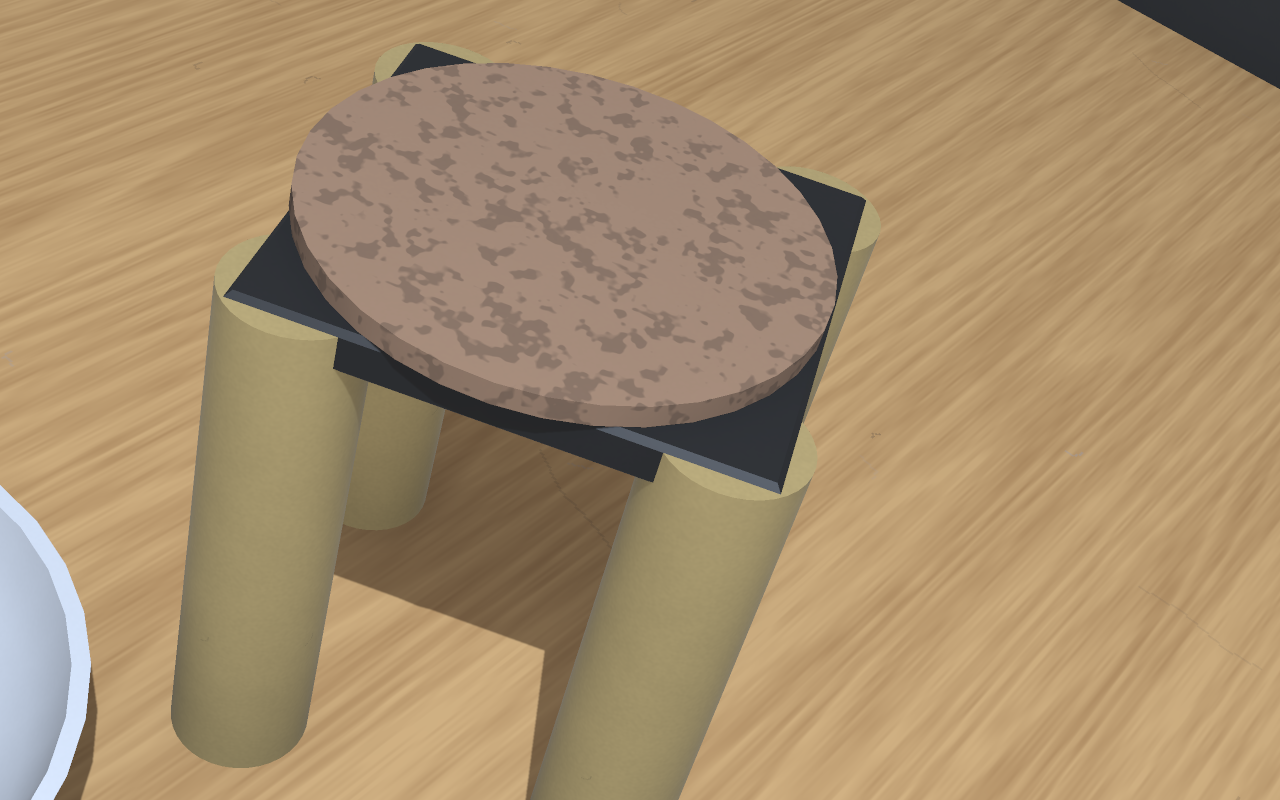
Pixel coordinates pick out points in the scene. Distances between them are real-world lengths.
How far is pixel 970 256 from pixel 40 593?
0.924 feet

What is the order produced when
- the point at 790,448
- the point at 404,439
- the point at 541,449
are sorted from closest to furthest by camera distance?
the point at 790,448 < the point at 404,439 < the point at 541,449

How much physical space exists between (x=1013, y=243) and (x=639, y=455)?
27.6 cm

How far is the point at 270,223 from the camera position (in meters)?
0.435

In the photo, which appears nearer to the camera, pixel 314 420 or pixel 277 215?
pixel 314 420

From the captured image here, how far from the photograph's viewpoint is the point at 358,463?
356mm

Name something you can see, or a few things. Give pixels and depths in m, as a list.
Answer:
- coaster (561, 244): 0.276 m

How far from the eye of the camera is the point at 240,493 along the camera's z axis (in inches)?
10.80

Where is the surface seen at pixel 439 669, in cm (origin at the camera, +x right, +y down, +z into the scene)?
(-3.9, 5.2, 34.6)

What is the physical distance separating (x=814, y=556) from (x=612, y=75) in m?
0.188

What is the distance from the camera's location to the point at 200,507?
283 mm

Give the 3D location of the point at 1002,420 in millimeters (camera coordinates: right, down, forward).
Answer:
(90, 5, 444)

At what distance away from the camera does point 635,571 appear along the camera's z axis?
26.7 cm

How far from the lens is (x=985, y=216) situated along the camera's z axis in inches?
20.19

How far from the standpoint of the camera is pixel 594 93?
1.019ft

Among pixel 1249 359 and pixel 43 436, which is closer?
pixel 43 436

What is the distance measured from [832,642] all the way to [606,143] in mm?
128

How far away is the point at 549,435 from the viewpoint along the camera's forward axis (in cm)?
25.7
